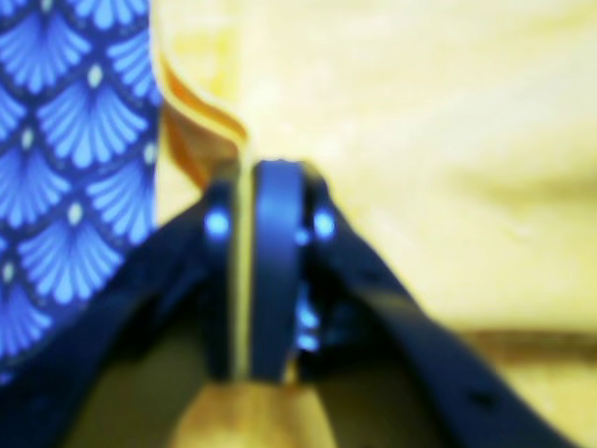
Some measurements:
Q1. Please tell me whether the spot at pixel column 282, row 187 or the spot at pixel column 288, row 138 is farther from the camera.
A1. spot at pixel column 288, row 138

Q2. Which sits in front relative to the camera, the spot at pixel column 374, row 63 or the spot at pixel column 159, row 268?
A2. spot at pixel column 159, row 268

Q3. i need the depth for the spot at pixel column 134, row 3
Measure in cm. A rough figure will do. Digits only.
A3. 15

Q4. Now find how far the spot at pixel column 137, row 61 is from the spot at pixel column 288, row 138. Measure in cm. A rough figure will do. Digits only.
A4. 5

